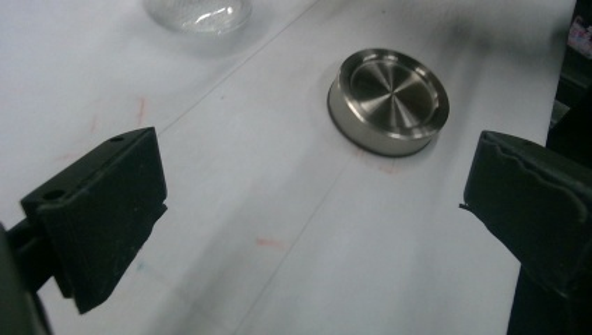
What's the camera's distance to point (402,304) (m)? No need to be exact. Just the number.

0.14

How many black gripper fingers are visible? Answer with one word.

Two

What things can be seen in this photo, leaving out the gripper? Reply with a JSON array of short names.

["round metal lid", "clear glass object", "white table surface"]

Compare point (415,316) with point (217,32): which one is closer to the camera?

point (415,316)

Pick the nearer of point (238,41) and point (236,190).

point (236,190)

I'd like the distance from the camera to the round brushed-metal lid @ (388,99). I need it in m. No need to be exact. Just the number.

0.18

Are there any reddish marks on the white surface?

Yes, there are a few faint reddish marks on the white surface.

